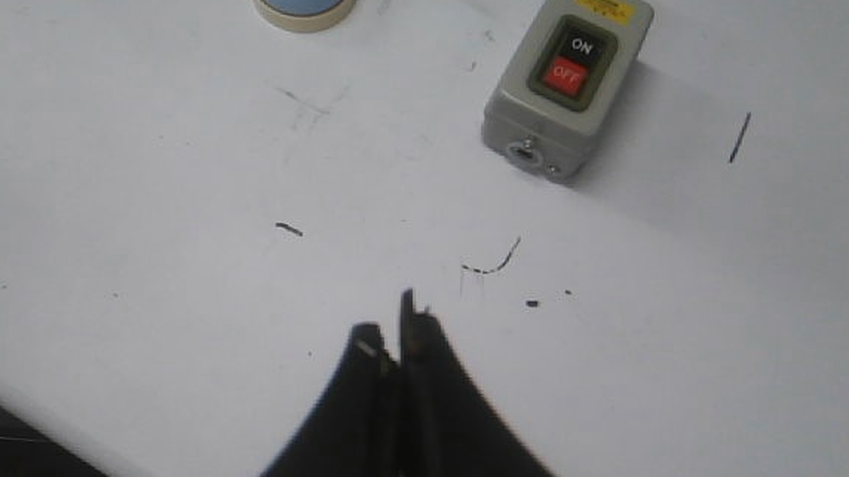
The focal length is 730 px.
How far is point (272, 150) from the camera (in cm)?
39.9
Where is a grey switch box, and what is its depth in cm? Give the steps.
Location: (552, 98)
Edges: (515, 53), (613, 99)
Size in pixels = √((613 - 515)² + (99 - 53)²) = 108 px
True size ≈ 5.4 cm
Distance from the camera = focal length × true size / size in pixels = 730 × 5.4 / 108 = 36.5 cm
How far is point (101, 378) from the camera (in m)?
0.34
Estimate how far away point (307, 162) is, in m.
0.40
